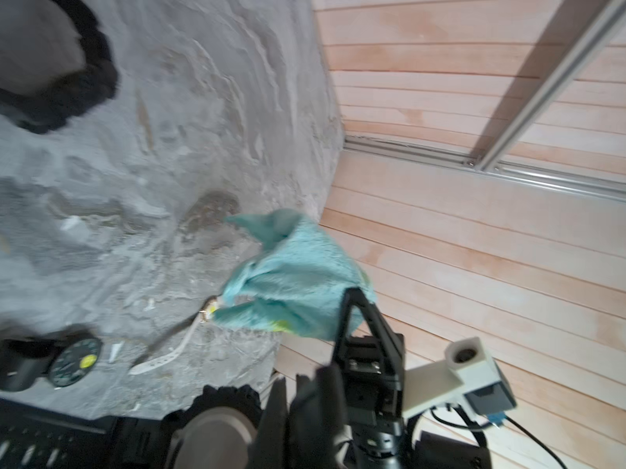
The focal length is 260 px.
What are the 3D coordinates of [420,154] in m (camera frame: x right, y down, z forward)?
(0.293, -0.208, 0.767)

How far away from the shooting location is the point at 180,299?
307mm

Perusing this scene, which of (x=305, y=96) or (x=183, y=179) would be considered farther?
(x=305, y=96)

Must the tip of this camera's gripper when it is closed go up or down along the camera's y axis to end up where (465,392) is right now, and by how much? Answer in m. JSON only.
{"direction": "down", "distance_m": 0.071}

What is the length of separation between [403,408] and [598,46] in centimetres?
47.3

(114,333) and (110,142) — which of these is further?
(114,333)

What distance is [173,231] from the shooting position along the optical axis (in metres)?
0.270

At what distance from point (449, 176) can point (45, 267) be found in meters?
0.831

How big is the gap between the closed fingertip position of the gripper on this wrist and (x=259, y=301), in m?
0.171

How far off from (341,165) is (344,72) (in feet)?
0.969

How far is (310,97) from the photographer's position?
485mm

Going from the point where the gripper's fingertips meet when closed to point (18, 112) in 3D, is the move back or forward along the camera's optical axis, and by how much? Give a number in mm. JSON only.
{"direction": "forward", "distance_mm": 21}

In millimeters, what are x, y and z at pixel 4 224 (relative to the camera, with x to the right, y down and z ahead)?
(-190, -6, 146)

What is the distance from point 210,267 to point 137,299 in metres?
0.104

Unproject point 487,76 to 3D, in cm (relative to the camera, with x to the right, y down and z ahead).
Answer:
(30.5, -26.2, 50.0)

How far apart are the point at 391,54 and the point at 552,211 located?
0.546 meters

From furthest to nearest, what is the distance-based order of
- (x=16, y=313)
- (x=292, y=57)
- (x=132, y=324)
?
1. (x=292, y=57)
2. (x=132, y=324)
3. (x=16, y=313)

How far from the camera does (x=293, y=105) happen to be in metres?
0.433

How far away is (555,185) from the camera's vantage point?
690mm

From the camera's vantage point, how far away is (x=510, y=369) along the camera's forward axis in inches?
26.88

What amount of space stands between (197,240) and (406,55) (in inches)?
18.73

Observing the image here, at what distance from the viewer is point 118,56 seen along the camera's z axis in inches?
7.14

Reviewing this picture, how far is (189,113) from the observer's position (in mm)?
251

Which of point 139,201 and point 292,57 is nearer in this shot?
point 139,201

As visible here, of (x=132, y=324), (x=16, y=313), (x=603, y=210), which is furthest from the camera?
(x=603, y=210)

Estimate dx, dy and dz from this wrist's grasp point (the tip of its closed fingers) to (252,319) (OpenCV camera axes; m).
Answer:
(-0.051, 0.026, 0.156)

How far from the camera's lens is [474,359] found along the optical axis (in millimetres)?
229
